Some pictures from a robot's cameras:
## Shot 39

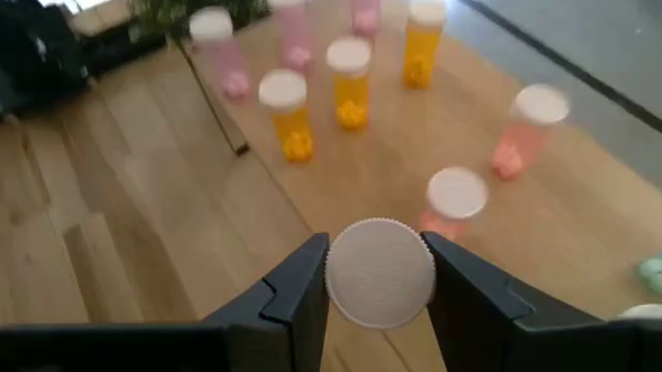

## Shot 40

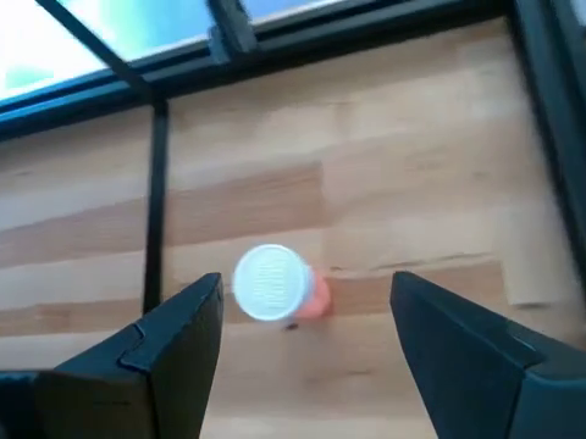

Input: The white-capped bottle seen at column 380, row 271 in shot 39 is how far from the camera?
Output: 85 millimetres
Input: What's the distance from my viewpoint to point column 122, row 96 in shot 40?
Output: 249 millimetres
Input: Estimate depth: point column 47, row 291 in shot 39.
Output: 377 millimetres
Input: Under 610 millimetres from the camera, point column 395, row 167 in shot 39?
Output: Yes
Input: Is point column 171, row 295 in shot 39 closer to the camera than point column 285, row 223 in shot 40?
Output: No
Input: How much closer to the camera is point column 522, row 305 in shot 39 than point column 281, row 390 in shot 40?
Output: 126 millimetres
